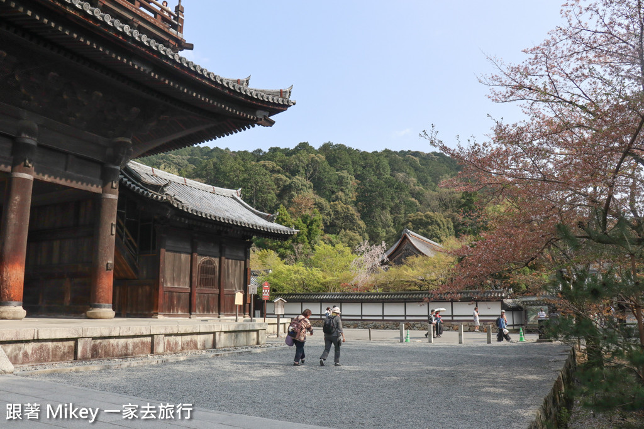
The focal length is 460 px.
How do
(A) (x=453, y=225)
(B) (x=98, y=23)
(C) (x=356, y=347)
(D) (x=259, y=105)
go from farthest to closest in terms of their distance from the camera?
1. (A) (x=453, y=225)
2. (C) (x=356, y=347)
3. (D) (x=259, y=105)
4. (B) (x=98, y=23)

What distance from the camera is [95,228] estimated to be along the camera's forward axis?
36.8 ft

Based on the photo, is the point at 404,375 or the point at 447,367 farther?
the point at 447,367

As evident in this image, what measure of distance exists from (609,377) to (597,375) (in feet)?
0.35

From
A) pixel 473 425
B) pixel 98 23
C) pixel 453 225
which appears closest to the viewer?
pixel 473 425

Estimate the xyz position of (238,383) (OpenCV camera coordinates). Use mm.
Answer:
(-1371, 2783, 7617)

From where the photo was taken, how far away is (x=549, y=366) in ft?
36.2

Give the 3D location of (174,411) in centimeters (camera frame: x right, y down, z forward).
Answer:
(-154, 206, 483)

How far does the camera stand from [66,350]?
8422mm

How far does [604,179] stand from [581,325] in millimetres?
3870

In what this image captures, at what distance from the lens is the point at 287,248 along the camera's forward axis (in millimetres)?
44125

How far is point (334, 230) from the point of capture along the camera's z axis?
204 feet

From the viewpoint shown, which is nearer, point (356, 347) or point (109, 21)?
point (109, 21)

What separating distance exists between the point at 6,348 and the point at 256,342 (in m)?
7.12

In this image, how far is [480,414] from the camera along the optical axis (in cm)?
572

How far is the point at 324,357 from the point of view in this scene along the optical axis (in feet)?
34.5

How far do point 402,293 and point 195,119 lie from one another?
75.4 feet

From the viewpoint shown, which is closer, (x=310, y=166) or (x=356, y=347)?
(x=356, y=347)

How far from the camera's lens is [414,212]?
7081cm

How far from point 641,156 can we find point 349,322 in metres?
27.1

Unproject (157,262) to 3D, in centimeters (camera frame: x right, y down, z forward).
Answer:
(-543, 160, 1530)

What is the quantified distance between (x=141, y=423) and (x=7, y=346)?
180 inches

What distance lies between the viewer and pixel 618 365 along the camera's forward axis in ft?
16.0
